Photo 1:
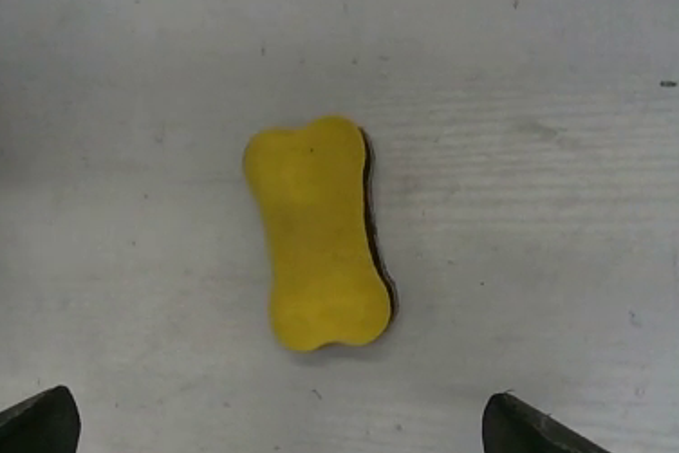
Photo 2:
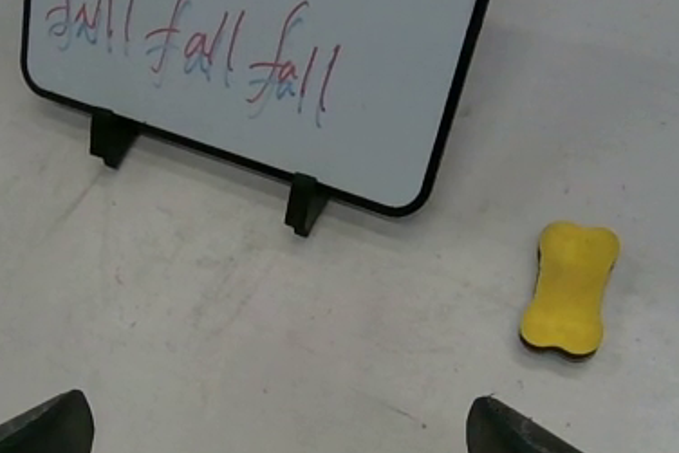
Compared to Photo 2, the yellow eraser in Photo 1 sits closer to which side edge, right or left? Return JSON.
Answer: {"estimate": "left"}
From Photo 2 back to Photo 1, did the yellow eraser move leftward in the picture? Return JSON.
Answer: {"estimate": "yes"}
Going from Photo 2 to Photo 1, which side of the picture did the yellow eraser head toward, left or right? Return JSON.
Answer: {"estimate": "left"}
